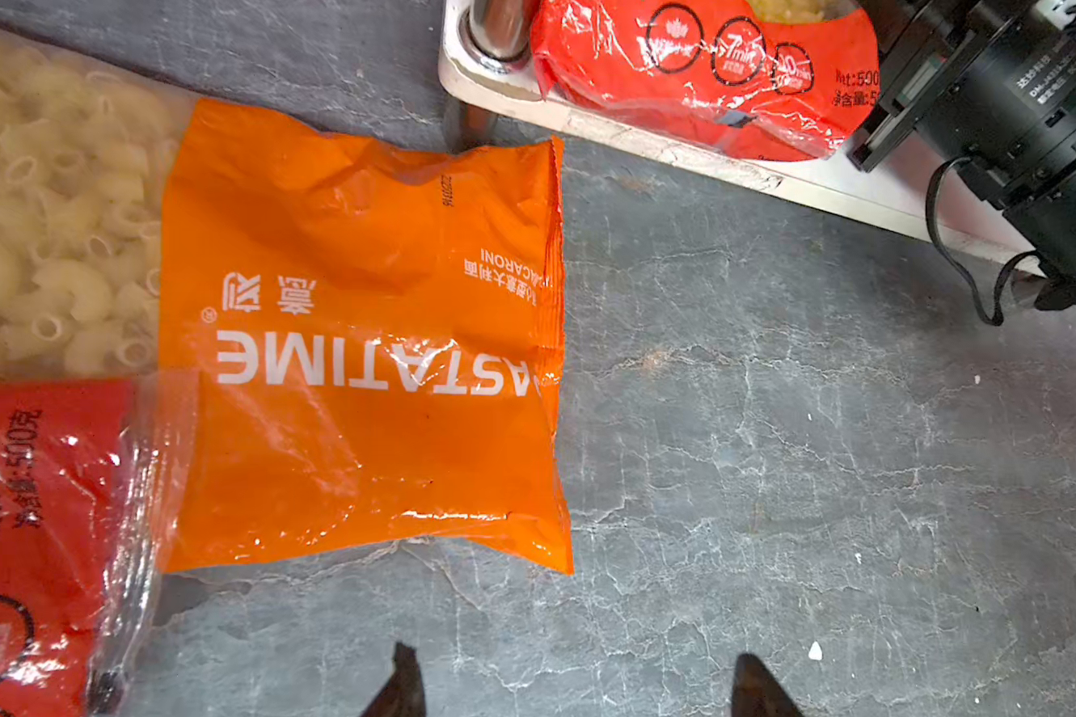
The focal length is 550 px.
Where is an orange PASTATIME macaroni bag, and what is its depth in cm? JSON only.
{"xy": [360, 297], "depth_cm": 18.4}
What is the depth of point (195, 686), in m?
0.191
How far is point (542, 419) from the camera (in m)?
0.227
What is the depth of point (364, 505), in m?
0.178
